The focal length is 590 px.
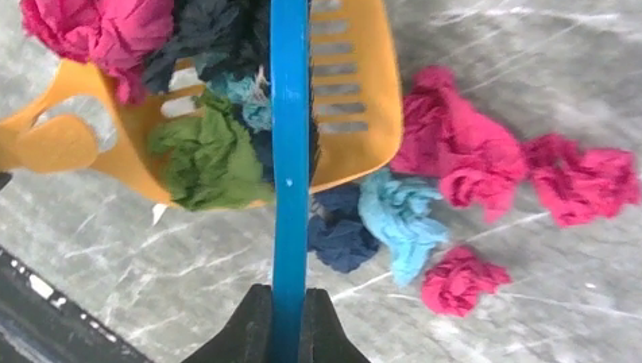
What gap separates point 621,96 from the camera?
0.27 m

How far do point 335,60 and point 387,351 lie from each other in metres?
0.21

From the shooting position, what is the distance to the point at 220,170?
8.80 inches

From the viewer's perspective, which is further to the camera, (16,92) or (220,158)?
(16,92)

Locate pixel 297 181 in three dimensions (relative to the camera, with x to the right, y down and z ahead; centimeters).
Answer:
(-0.5, 0.0, 12.2)

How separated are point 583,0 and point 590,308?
159 mm

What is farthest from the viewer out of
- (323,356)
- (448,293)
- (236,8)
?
(448,293)

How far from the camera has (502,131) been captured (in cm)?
26.6

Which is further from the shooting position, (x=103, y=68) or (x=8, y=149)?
(x=8, y=149)

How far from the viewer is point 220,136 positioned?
0.22 m

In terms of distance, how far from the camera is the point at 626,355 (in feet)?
1.04

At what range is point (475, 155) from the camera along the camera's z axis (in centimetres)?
26.4

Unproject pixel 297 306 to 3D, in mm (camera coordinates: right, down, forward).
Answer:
(-5, 26, 118)

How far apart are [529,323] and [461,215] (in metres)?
0.08

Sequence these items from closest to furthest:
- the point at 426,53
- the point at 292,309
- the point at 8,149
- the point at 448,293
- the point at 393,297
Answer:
the point at 292,309 < the point at 8,149 < the point at 426,53 < the point at 448,293 < the point at 393,297

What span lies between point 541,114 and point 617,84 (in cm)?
3.4

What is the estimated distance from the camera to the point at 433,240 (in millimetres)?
310

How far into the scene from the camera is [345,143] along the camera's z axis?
0.23 metres

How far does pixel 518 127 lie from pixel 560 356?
0.456ft

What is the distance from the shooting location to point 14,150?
8.55 inches

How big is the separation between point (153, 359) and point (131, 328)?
0.03m

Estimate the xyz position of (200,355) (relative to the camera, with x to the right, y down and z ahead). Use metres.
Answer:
(-0.020, 0.028, 0.093)

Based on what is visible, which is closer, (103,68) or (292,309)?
(292,309)
